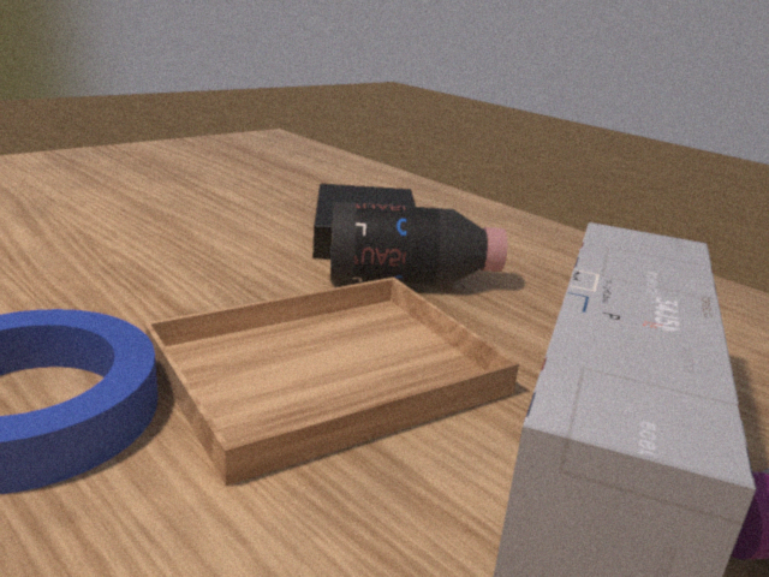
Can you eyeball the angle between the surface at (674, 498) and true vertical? 0 deg.
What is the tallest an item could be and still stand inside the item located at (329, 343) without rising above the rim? 0.6 inches.
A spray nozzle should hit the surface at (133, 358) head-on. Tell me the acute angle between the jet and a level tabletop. 90 deg.
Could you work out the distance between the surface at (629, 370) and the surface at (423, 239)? 8.8 inches.
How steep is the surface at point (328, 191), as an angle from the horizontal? 0 deg.
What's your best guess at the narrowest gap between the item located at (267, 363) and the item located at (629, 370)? 0.7 inches.
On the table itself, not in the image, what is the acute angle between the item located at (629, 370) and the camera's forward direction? 19 deg.
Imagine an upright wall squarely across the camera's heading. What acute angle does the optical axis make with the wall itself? 66 deg.
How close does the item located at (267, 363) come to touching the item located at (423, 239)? 0.4 inches.
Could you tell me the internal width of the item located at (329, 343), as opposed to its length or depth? 4.4 inches.
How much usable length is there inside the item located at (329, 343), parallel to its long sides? 5.9 inches.
